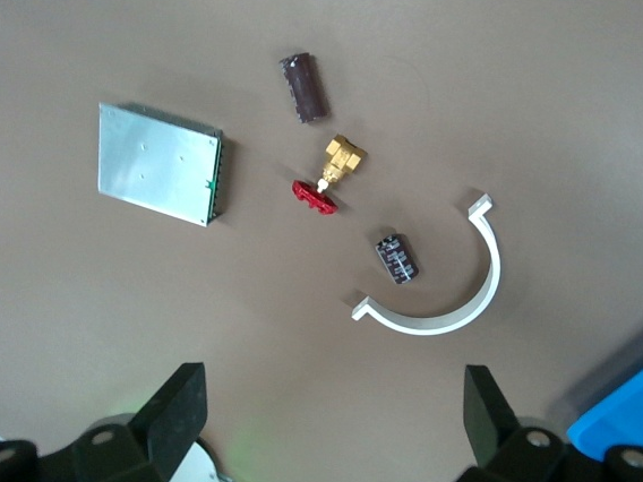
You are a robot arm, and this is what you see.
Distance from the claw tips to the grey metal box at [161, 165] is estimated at 37.1cm.
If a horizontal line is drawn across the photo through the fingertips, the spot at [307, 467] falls below it.
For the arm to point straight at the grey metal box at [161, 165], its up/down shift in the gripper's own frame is 9.6cm up.
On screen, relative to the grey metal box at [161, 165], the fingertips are lower.
